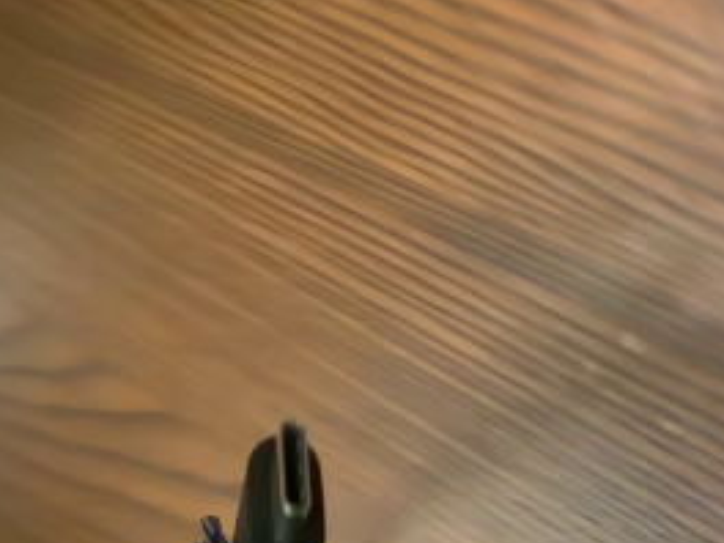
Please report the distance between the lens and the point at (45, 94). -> Approx. 28 centimeters
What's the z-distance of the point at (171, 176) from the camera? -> Approx. 26 centimeters
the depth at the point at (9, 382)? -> Approx. 30 centimeters
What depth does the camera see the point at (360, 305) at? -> Approx. 23 centimeters
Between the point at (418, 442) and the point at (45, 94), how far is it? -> Approx. 16 centimeters
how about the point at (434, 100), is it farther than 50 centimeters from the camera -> No
